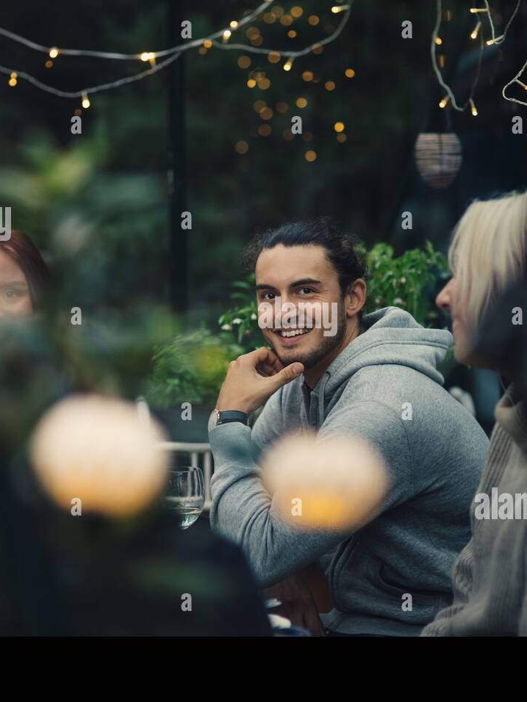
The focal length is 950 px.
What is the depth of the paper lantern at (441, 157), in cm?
363.5
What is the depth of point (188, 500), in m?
2.30
